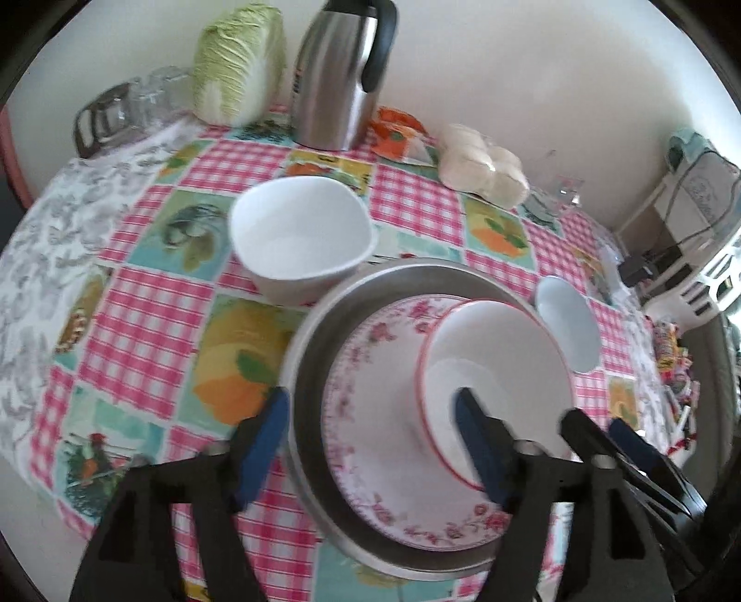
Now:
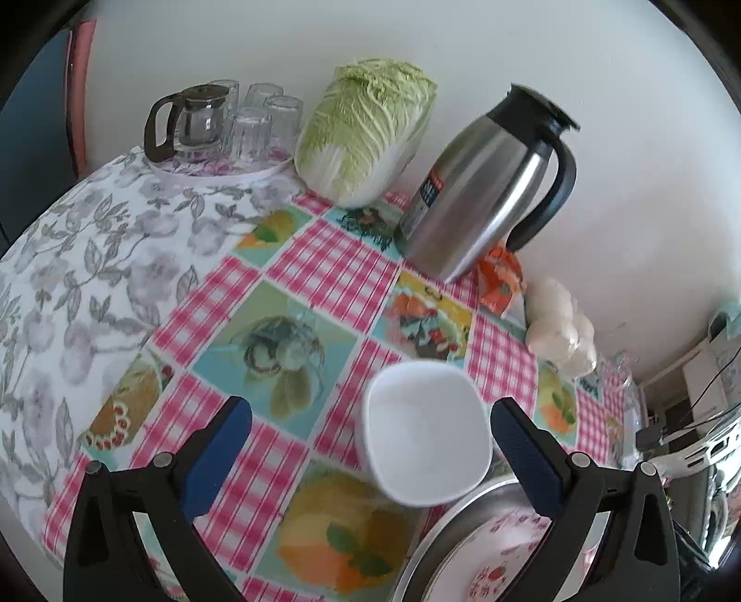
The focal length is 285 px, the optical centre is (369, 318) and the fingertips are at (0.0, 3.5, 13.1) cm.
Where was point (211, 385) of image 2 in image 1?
[140, 266]
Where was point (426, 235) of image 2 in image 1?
[310, 119]
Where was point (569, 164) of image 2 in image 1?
[388, 9]
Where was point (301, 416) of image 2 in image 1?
[208, 264]
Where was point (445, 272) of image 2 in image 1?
[338, 142]
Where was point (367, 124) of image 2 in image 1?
[228, 55]
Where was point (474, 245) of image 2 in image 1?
[353, 110]
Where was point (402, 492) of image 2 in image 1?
[281, 271]
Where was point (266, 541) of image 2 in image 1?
[185, 379]
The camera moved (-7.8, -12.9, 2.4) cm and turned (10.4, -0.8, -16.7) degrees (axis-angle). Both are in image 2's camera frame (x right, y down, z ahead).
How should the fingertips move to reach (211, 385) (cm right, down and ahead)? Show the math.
Match in image 1: (140, 266)
Lens distortion: too large to triangulate
Depth ~ 20.2 cm
Right of the camera ~ -12.9 cm
Down from the camera ~ 5.5 cm
Offset = (right, down, depth) - fingertips = (-12.9, 5.5, 20.2) - (0.0, 3.5, 13.1) = (-12.9, 2.0, 7.1) cm
Would the fingertips close on that exact spot? no
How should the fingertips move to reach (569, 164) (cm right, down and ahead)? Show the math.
Match in image 1: (388, 9)
Lens distortion: too large to triangulate
Depth ~ 18.5 cm
Right of the camera ~ 18.5 cm
Down from the camera ~ -14.2 cm
Offset = (right, down, depth) - fingertips = (18.5, -14.2, 18.5) - (0.0, 3.5, 13.1) = (18.5, -17.7, 5.4) cm
Would the fingertips close on that exact spot? no
